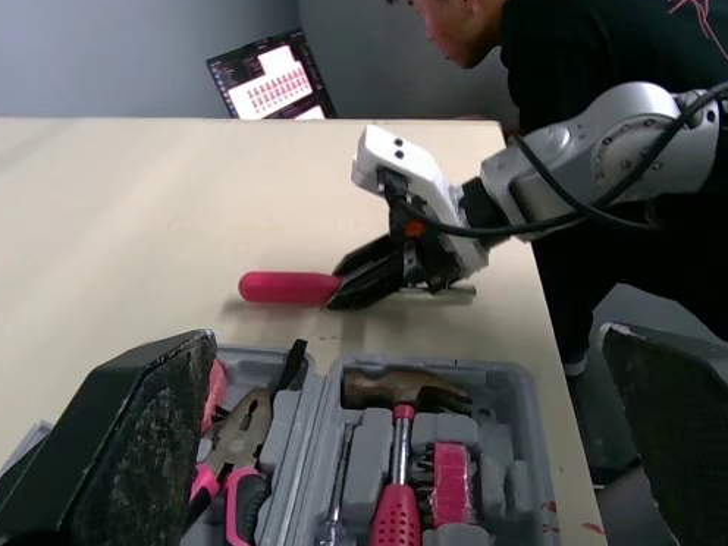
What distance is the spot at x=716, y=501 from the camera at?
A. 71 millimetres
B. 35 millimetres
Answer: A. 71 millimetres
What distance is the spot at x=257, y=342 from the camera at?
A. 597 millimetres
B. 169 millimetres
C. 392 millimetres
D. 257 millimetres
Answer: C. 392 millimetres
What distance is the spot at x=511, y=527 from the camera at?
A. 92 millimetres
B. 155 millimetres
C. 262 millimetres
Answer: C. 262 millimetres
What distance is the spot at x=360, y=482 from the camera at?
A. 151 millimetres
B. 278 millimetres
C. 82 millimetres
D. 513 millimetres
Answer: B. 278 millimetres
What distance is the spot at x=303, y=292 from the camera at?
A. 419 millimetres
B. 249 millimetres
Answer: A. 419 millimetres
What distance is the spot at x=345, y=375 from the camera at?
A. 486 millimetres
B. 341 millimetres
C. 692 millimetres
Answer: B. 341 millimetres
